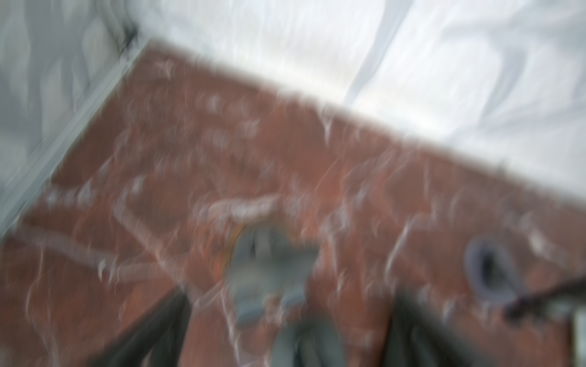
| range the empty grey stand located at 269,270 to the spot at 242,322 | 0.08 metres. |
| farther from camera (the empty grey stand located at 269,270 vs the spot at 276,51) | The spot at 276,51. |
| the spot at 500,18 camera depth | 0.22 metres. |
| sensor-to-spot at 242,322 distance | 0.19 metres. |
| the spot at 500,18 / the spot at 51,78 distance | 0.56 metres. |
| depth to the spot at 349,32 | 0.27 metres. |
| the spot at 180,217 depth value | 0.24 metres. |
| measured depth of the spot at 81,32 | 0.29 metres. |
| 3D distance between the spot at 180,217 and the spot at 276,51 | 0.27 metres. |
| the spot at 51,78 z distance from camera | 0.28 metres. |
